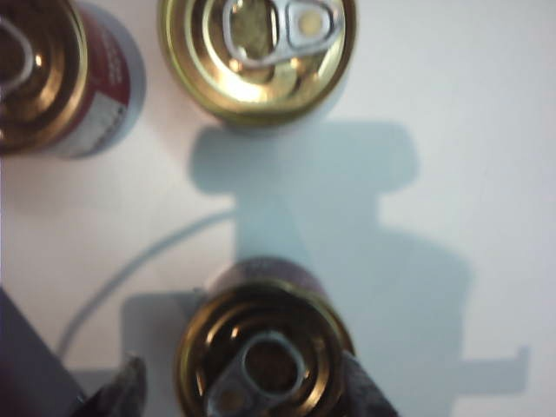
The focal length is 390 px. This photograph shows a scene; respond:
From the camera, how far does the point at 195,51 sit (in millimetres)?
108

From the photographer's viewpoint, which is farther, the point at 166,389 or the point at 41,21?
the point at 166,389

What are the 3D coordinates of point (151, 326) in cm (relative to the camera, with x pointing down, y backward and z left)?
(4.6, -15.4, 5.1)

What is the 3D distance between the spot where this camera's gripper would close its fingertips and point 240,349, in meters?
0.022

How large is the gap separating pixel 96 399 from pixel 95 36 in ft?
0.319

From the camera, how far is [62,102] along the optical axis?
10.8 cm

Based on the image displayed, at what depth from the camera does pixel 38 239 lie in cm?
14.9

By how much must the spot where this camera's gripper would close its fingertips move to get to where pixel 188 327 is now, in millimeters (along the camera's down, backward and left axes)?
(-1, -22, 19)

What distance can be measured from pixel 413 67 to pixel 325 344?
0.104m

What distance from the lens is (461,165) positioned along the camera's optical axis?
5.97 inches

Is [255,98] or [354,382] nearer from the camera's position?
[354,382]

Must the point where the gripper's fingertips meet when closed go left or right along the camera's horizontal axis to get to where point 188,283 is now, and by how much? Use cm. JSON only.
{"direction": "left", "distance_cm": 2.8}

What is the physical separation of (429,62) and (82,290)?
0.513 feet

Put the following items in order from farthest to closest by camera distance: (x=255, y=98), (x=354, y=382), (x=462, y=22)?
(x=462, y=22) → (x=255, y=98) → (x=354, y=382)

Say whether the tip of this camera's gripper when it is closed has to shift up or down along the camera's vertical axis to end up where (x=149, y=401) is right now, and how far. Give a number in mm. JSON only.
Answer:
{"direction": "down", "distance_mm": 40}

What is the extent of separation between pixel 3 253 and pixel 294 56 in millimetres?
130

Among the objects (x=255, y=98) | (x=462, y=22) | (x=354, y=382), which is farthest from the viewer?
(x=462, y=22)

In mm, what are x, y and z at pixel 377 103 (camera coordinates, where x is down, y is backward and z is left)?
(-39, -148, -35)

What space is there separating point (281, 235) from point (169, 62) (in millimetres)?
73

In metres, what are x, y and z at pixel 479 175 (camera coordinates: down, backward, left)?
(-0.012, -0.152, -0.076)

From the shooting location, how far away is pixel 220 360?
11.8cm

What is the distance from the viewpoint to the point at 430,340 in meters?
0.158

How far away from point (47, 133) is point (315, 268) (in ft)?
0.328

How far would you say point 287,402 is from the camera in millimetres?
119

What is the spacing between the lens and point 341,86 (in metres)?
0.147

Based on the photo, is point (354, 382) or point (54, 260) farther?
point (54, 260)

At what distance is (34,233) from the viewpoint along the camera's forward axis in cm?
14.8
